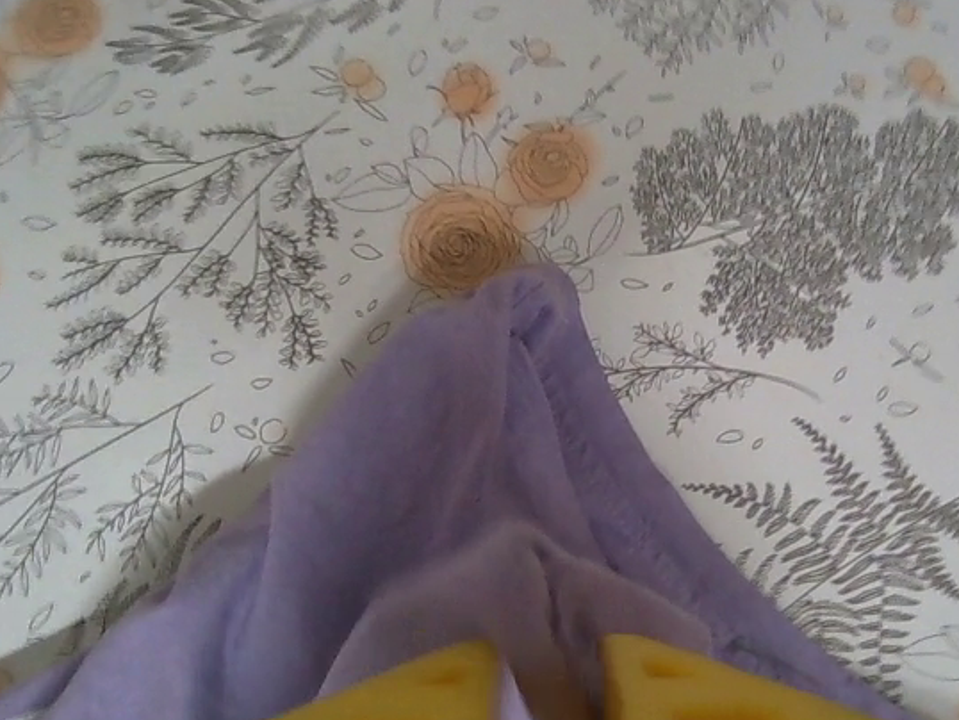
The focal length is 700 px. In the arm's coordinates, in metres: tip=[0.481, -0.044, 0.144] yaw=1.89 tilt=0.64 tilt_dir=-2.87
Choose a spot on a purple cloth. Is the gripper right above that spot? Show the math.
Purple cloth: pixel (487, 423)
Spot straight below the gripper: (535, 602)
Error right in the image ~ -0.013 m
Error up in the image ~ 0.051 m
Image right, in the arm's axes = (cos(yaw), sin(yaw)) = (cos(1.89), sin(1.89)) = (-0.314, 0.949)
Image up, in the arm's axes = (-sin(yaw), cos(yaw)) = (-0.949, -0.314)
Move = error right * image right + error up * image up = -0.013 * (-0.314, 0.949) + 0.051 * (-0.949, -0.314) = (-0.044, -0.028) m
Target = tip + move = (0.481, -0.044) + (-0.044, -0.028) = (0.437, -0.072) m
Length of the move = sqrt((-0.044)**2 + (-0.028)**2) = 0.052 m
Lined up (within 0.02 m)? 0.052 >= 0.02, so no
